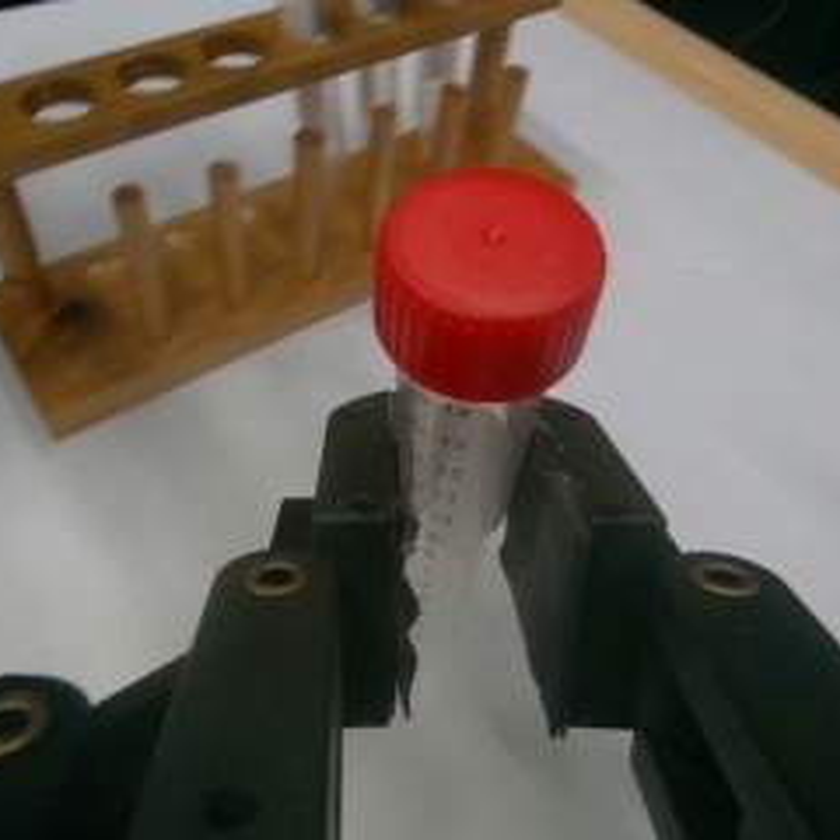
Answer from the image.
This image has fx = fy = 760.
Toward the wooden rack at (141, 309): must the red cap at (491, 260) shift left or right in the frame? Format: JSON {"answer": "left"}
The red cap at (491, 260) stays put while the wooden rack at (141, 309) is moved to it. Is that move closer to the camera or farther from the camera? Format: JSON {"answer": "closer"}
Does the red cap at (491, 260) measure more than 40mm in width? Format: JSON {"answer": false}
